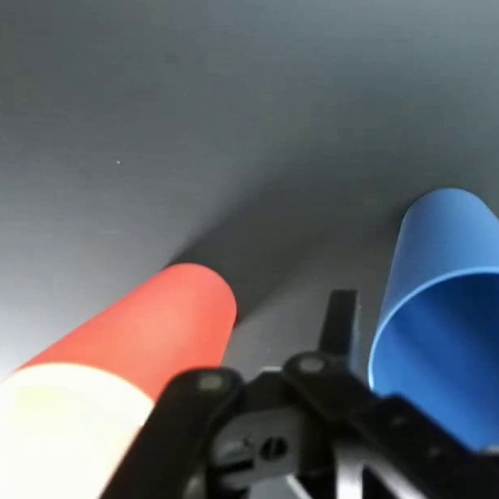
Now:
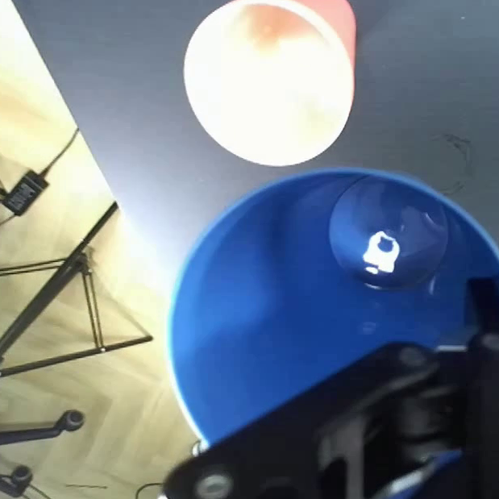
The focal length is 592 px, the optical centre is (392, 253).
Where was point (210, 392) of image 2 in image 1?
moved
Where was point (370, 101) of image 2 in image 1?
hidden
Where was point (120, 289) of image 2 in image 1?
hidden
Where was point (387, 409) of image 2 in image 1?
on the gripper
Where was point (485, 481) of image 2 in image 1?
on the gripper
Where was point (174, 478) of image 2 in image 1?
on the gripper
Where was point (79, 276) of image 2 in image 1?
out of view
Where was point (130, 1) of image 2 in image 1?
out of view
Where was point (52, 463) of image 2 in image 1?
out of view
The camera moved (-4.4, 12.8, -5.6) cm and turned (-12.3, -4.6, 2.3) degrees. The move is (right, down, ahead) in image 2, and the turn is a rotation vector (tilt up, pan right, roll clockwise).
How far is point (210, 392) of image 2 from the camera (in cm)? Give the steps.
In image 1: it moved, so can't triangulate
Estimated depth ≈ 16.6 cm
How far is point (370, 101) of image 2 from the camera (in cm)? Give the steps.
In image 1: hidden, so can't triangulate
Estimated depth ≈ 48.6 cm
